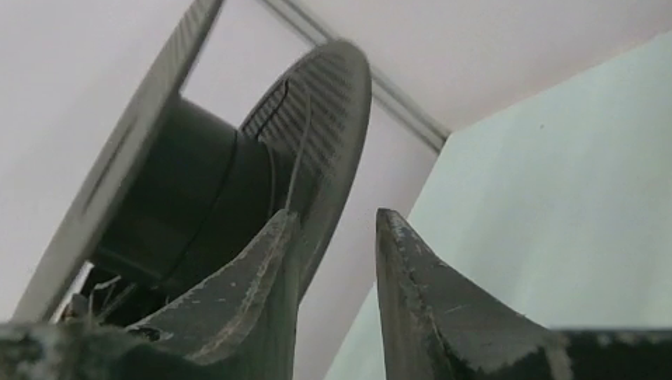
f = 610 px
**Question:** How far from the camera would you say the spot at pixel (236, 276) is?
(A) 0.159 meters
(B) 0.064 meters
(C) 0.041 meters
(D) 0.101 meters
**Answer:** (D) 0.101 meters

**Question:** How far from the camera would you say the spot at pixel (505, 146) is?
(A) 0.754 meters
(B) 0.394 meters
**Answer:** (A) 0.754 meters

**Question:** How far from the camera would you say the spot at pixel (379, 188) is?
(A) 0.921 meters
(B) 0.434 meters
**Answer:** (A) 0.921 meters

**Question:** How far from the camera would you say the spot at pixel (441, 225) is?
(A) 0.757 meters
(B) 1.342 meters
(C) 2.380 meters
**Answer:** (A) 0.757 meters

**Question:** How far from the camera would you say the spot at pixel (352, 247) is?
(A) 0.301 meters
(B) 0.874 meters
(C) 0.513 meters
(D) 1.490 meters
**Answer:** (B) 0.874 meters

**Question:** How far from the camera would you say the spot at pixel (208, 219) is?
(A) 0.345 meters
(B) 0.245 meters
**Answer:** (B) 0.245 meters

